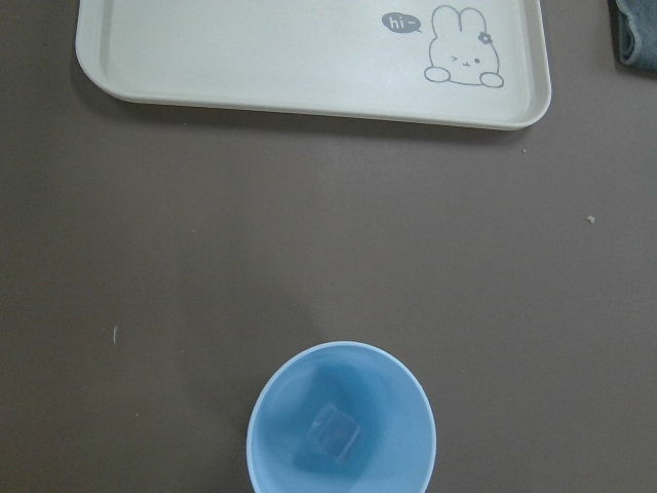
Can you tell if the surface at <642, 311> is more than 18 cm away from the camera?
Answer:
Yes.
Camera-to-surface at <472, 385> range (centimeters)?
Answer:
28.9 cm.
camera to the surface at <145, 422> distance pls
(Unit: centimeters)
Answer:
24.8 cm.
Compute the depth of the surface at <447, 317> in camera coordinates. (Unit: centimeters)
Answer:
29.5 cm.
